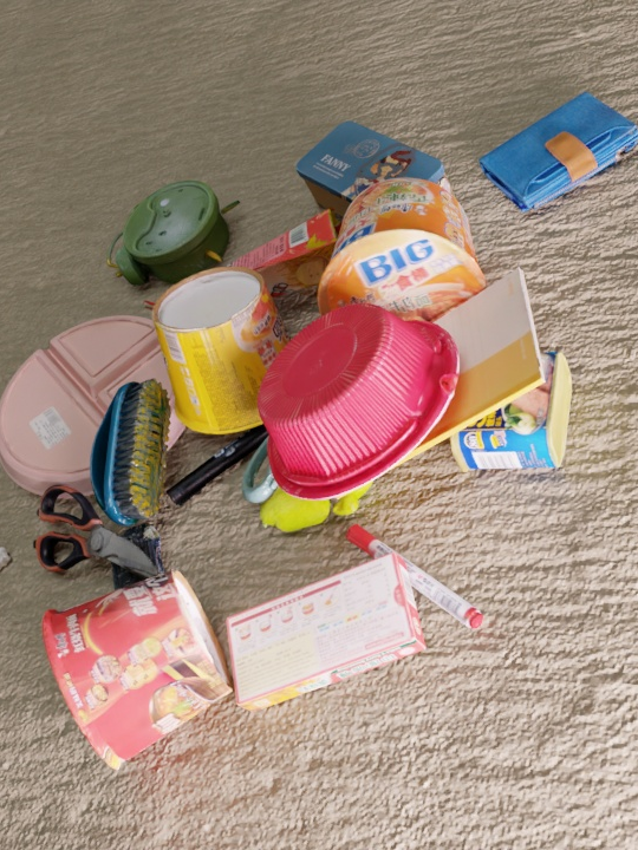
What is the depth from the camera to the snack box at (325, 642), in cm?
85.4
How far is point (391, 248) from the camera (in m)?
0.94
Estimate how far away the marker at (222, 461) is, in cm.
101.8
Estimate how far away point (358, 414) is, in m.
0.86
